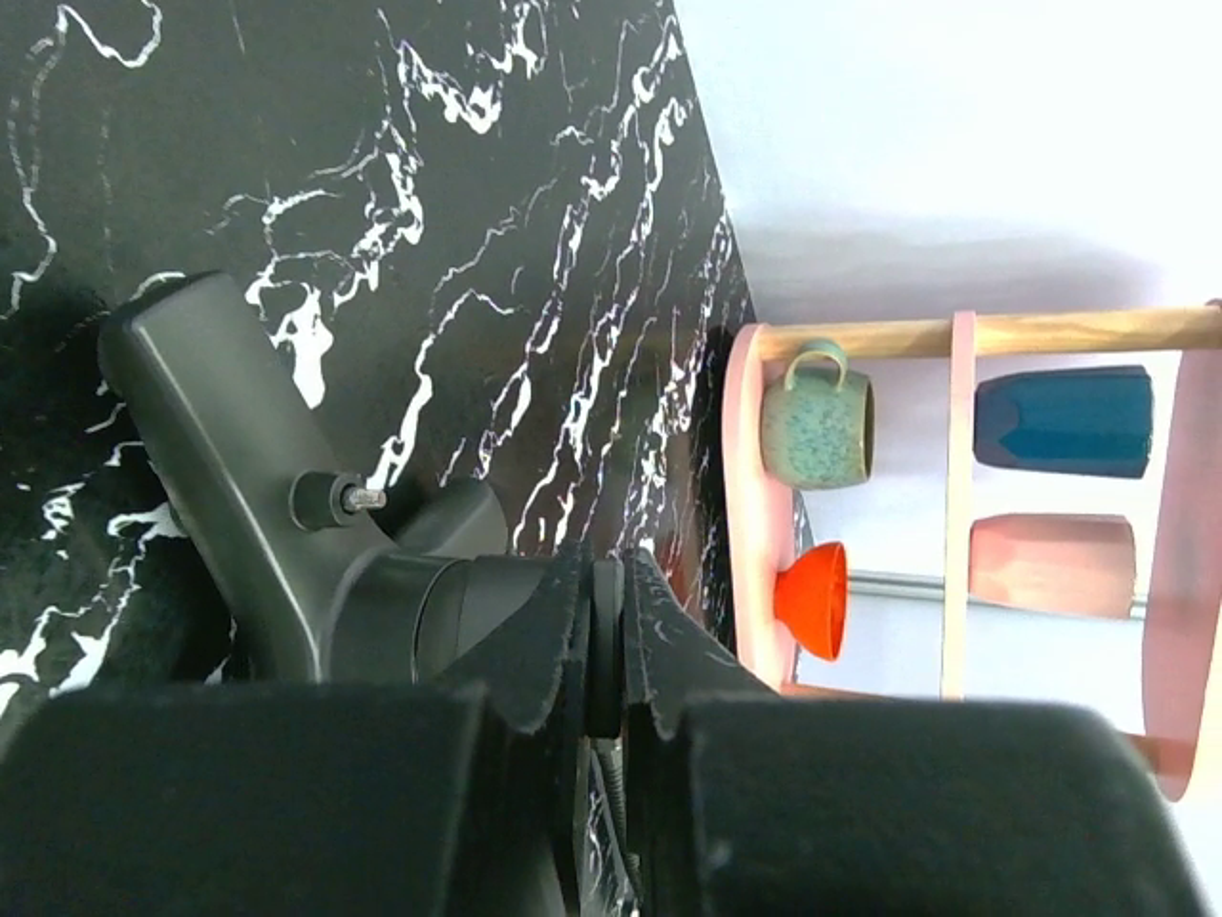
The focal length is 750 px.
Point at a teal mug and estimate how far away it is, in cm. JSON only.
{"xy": [816, 419], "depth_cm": 60.3}
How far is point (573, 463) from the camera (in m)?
0.394
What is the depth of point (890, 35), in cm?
49.0
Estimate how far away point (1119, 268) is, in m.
0.582
